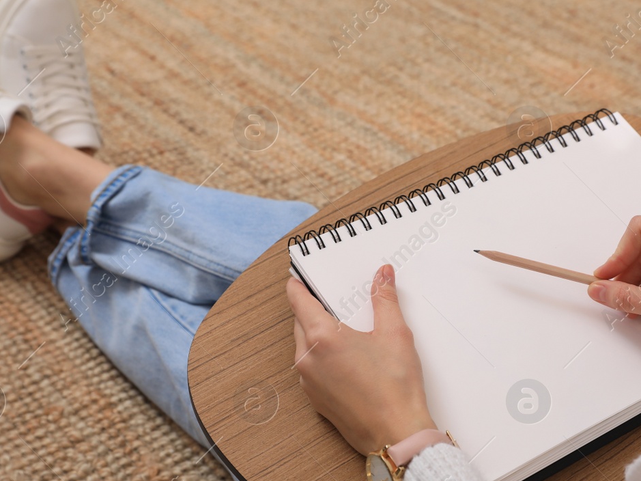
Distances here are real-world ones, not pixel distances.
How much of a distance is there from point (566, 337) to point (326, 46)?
3.58ft

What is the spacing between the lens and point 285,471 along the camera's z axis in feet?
1.77

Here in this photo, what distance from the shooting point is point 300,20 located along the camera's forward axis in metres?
1.59

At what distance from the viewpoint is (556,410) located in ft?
1.73

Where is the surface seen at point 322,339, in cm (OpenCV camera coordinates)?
(0, 7, 55)

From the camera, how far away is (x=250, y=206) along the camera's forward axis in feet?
2.88

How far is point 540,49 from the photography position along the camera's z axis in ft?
4.96

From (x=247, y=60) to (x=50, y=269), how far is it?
0.63 m

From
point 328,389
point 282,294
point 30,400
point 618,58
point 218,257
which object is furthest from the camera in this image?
point 618,58

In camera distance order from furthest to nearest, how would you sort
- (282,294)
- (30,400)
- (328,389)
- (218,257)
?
(30,400), (218,257), (282,294), (328,389)

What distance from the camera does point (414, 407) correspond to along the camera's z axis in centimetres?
51

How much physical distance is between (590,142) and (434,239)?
0.20m

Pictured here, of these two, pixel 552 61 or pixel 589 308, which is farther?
pixel 552 61

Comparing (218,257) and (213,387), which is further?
(218,257)

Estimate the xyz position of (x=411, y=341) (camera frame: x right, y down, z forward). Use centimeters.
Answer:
(7, 7, 55)

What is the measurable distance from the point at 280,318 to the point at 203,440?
359 millimetres

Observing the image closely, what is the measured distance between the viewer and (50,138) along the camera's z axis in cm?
111

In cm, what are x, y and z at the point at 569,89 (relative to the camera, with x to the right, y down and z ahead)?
(47, -29, 142)

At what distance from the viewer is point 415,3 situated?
1.63 m

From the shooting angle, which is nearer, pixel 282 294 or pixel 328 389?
pixel 328 389

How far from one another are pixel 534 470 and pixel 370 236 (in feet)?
0.76

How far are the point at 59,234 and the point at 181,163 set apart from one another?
0.23 meters

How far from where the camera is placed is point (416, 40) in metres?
1.55
